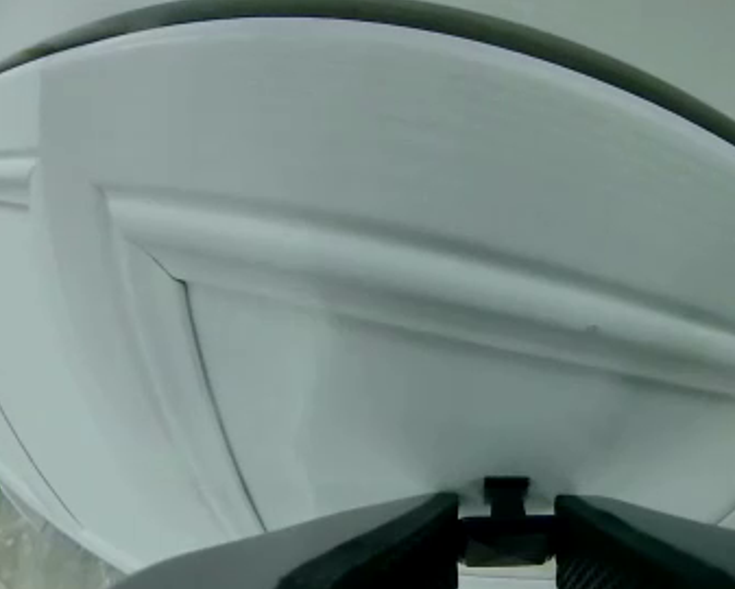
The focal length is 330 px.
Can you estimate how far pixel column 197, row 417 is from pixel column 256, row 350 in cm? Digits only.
4.8

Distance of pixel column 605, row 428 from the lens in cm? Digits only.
7.1

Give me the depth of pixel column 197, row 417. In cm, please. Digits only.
11.7

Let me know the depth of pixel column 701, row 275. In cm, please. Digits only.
4.7

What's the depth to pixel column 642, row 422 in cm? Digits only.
6.6

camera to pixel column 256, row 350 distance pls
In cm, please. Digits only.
9.4

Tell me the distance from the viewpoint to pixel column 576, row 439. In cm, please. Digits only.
7.4

